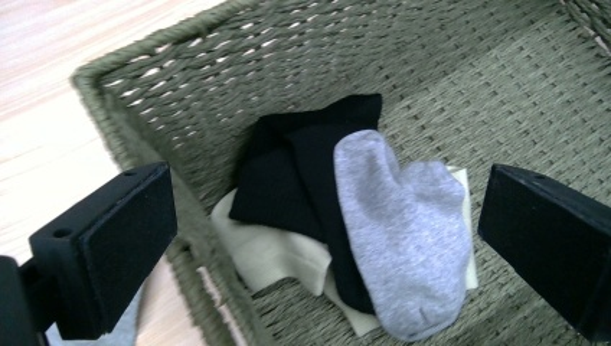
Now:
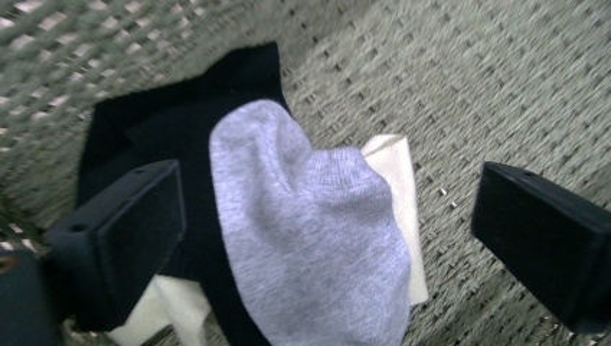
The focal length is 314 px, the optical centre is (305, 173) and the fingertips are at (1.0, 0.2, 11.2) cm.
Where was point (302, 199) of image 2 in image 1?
[405, 190]
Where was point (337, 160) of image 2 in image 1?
[431, 167]
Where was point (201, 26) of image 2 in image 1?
[326, 78]
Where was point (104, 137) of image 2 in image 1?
[264, 139]
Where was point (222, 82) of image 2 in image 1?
[342, 115]
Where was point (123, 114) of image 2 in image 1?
[279, 125]
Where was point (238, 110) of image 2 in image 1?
[353, 133]
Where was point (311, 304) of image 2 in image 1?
[405, 261]
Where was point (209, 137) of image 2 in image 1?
[334, 148]
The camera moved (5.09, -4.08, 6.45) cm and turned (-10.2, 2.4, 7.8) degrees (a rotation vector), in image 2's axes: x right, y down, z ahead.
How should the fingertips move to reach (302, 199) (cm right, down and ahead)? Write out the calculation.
Match in image 1: (405, 190)
Lens distortion: small
Without the rotation = (405, 190) rotated by (10.2, -2.4, -7.8) degrees = (389, 121)
Parallax in x = 389 - 302 = 87 px
Pixels from centre = 389 - 305 = 84 px
Depth = (focal length * move right - pixels from centre * move ahead) / parallax = (314 * 5.09 - 84 * 6.45) / 87 = (1598.26 - 541.8) / 87 = 1056.46 / 87 = 12.1 cm
Right of the camera = (x - centre x) * depth / focal length = (302 - 305) * 12.1 / 314 = -0.1 cm
Down from the camera = (y - centre y) * depth / focal length = (199 - 173) * 12.1 / 314 = 1.0 cm
Offset = (right, down, depth) - fingertips = (-0.1, 1.0, 12.1) - (1.0, 0.2, 11.2) = (-1.1, 0.8, 0.9) cm
Between the fingers? maybe
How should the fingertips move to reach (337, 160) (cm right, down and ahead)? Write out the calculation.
Match in image 1: (431, 167)
Lens distortion: small
Without the rotation = (431, 167) rotated by (10.2, -2.4, -7.8) degrees = (413, 95)
Parallax in x = 413 - 337 = 76 px
Pixels from centre = 413 - 305 = 108 px
Depth = (focal length * move right - pixels from centre * move ahead) / parallax = (314 * 5.09 - 108 * 6.45) / 76 = (1598.26 - 696.6) / 76 = 901.66 / 76 = 11.9 cm
Right of the camera = (x - centre x) * depth / focal length = (337 - 305) * 11.9 / 314 = 1.2 cm
Down from the camera = (y - centre y) * depth / focal length = (160 - 173) * 11.9 / 314 = -0.5 cm
Offset = (right, down, depth) - fingertips = (1.2, -0.5, 11.9) - (1.0, 0.2, 11.2) = (0.2, -0.7, 0.7) cm
Between the fingers? maybe
